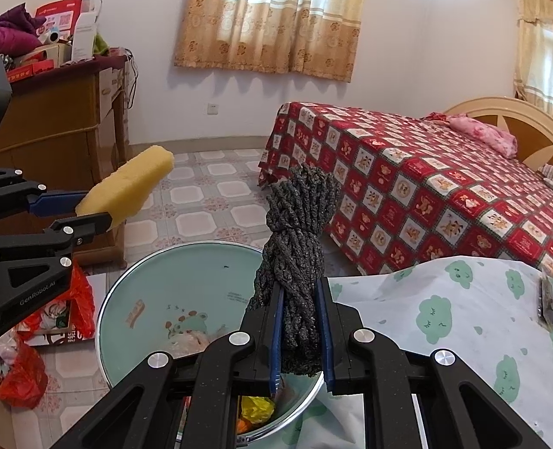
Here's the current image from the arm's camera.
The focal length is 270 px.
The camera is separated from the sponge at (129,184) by 6.8 in.
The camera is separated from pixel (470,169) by 30.7 in.
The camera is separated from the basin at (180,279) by 12.1 in.
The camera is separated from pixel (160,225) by 49.2 in.
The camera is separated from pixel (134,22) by 47.8 in.
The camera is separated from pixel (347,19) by 68.5 in.
